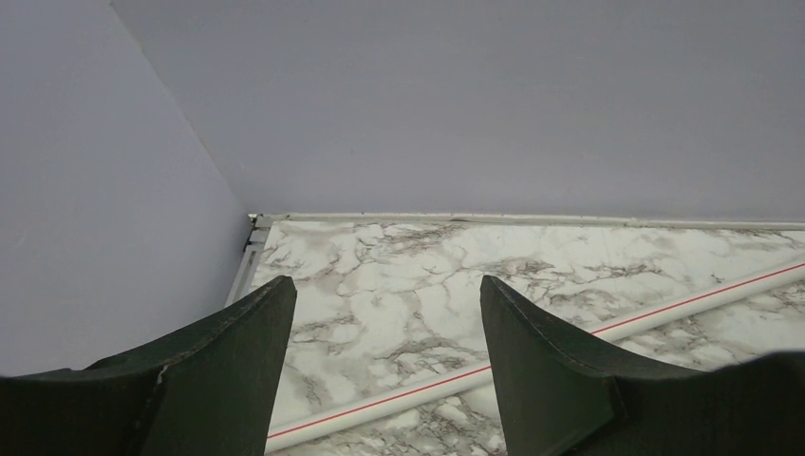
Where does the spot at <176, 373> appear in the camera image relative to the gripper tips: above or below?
below
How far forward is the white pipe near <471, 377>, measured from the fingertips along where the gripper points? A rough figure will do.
10 cm
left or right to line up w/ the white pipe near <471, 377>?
right
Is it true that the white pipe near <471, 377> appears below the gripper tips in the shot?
yes
